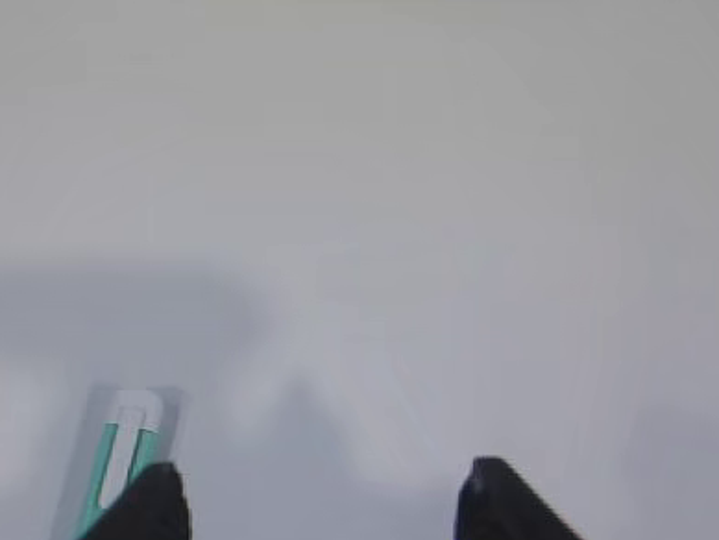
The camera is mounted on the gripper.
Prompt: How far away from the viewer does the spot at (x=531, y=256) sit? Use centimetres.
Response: 31.7 cm

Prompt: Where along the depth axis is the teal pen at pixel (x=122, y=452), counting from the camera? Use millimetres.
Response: 262 mm

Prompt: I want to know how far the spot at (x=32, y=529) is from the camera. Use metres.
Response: 0.262 m

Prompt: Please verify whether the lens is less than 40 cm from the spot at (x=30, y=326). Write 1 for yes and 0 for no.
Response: 1

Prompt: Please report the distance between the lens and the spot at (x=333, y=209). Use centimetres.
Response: 31.8 cm

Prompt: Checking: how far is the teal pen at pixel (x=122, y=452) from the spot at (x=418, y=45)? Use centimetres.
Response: 19.0 cm

